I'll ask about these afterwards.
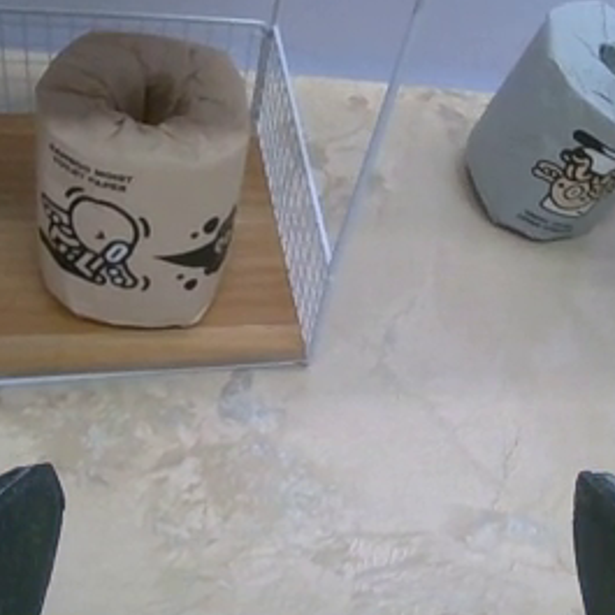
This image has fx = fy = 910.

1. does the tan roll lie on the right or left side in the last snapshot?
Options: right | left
left
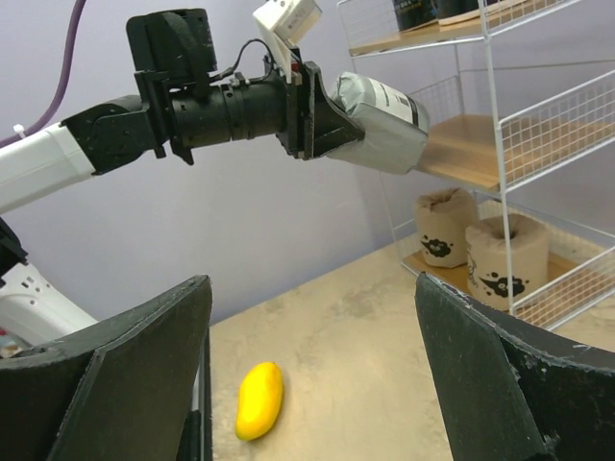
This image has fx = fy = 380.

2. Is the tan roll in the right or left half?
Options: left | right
right
